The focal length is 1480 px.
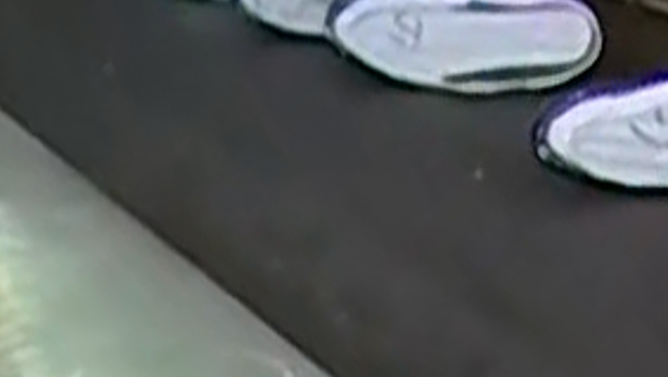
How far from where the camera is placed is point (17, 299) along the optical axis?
3.009 ft

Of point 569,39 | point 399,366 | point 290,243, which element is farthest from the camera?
point 569,39

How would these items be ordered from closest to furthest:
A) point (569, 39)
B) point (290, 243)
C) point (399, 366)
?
point (399, 366), point (290, 243), point (569, 39)

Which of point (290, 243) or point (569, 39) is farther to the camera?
point (569, 39)

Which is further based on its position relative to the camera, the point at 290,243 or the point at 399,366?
the point at 290,243

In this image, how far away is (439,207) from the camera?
108.6 cm

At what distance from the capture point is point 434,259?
3.306 feet

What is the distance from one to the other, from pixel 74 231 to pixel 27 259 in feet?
0.144

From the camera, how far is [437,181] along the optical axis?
1121mm

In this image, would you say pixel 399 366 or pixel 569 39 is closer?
pixel 399 366

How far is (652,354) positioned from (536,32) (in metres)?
0.478

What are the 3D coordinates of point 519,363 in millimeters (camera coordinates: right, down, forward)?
(111, 105, 890)

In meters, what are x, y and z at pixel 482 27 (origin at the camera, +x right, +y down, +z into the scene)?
(0.129, -0.141, 1.328)

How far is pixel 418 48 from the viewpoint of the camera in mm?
1342

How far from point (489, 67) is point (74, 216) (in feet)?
1.459

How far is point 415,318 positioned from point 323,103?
15.53 inches

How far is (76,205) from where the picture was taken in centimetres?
104.4

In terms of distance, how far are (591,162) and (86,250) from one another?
0.388 m

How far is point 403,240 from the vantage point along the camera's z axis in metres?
1.026

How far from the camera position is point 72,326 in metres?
0.858

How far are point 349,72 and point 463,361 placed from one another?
548 millimetres

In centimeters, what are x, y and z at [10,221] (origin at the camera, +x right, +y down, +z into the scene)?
(-23.0, 2.3, 103.9)

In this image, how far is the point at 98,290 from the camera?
879 mm
